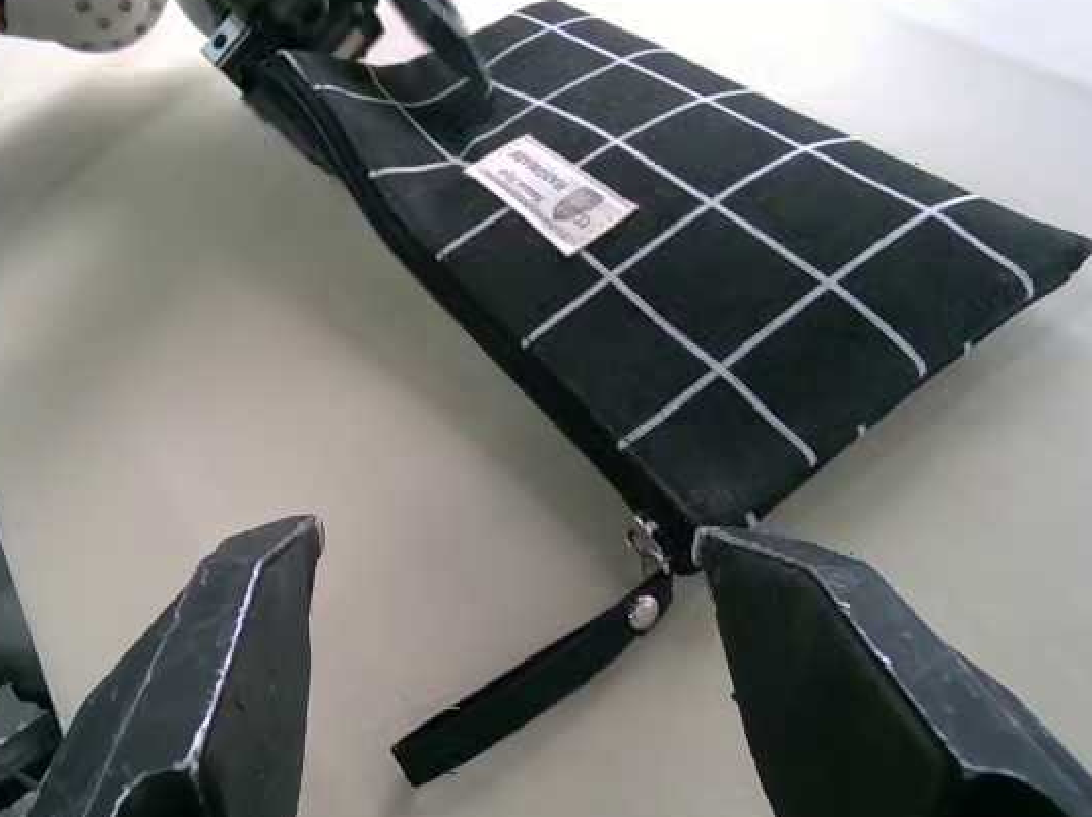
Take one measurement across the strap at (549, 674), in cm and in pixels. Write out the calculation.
True size ≈ 6.7 cm
Edge pixels: (403, 770), (669, 597)
Size in pixels = √((669 − 403)² + (770 − 597)²) = 317 px
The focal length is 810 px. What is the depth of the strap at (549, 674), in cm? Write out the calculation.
Depth = focal length × true size / size in pixels = 810 × 6.7 / 317 = 17.1 cm
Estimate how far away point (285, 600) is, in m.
0.081
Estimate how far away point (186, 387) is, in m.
0.251
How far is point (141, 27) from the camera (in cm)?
32.5
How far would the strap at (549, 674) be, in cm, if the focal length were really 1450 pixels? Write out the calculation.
Depth = focal length × true size / size in pixels = 1450 × 6.7 / 317 = 30.6 cm
